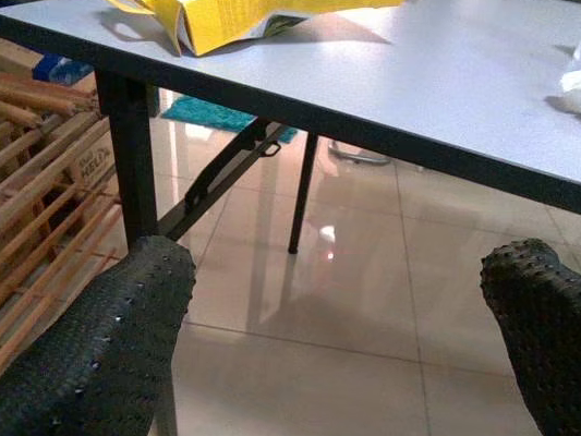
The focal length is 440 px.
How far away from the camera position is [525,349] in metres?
0.08

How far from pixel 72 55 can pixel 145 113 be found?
80mm

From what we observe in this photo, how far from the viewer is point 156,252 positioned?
86mm

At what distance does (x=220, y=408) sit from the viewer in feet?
2.67

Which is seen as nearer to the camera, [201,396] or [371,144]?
[371,144]

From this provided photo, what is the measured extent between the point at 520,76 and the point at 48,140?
2.091 feet

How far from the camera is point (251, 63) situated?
30.0 cm

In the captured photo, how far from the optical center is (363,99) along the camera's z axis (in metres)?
0.28

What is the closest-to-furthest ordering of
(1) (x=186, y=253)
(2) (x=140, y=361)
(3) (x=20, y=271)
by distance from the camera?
(2) (x=140, y=361)
(1) (x=186, y=253)
(3) (x=20, y=271)

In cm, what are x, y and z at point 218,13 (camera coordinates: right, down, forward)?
(-4.4, -12.7, 27.5)

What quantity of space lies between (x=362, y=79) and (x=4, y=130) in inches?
22.54

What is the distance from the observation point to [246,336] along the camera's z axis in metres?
0.94

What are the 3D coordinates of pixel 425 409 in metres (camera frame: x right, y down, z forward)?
(0.269, 0.380, 0.856)

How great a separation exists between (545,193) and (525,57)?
0.22 meters

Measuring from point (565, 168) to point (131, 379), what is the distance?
258 millimetres

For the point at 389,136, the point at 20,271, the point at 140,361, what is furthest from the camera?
the point at 20,271

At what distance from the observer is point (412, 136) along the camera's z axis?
0.831ft

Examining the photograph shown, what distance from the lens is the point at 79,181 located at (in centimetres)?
92.6

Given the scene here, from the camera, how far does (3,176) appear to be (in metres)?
0.61

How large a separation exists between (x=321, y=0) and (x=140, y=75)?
135 mm

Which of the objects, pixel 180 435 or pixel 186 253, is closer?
pixel 186 253

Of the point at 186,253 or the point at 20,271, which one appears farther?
the point at 20,271

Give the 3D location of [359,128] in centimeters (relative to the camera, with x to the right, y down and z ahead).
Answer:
(4.1, -5.4, 26.2)
